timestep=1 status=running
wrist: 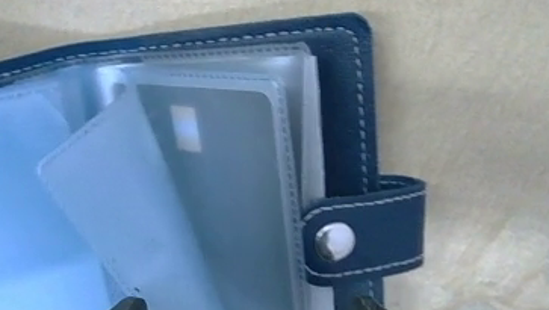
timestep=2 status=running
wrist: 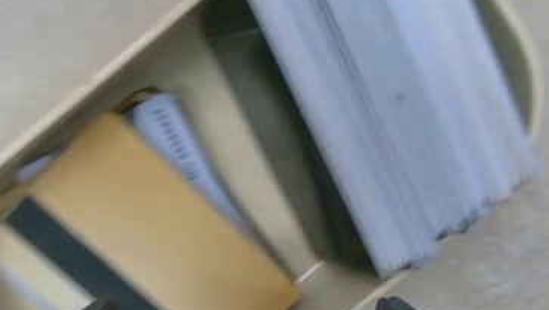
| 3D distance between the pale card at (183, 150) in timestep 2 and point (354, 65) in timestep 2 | 6.6 cm |
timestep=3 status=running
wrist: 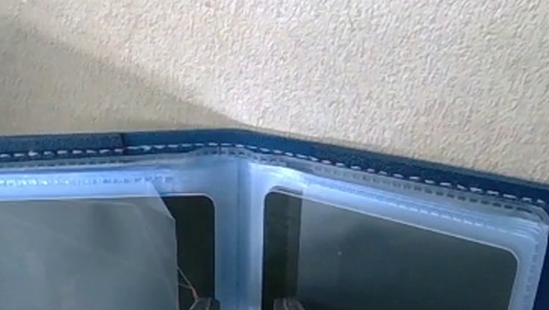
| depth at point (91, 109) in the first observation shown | 16.8 cm |
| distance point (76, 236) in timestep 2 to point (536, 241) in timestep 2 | 16.9 cm |
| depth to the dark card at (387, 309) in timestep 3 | 13.7 cm |
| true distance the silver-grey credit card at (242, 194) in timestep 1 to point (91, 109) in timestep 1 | 4.6 cm |
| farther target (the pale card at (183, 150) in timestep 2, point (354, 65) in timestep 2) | the pale card at (183, 150) in timestep 2 |
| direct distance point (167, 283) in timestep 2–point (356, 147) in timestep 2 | 7.7 cm |
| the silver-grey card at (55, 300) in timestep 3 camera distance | 14.5 cm |
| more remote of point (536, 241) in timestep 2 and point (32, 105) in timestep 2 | point (536, 241) in timestep 2 |
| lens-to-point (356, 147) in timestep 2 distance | 17.4 cm |
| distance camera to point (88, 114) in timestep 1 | 16.8 cm |
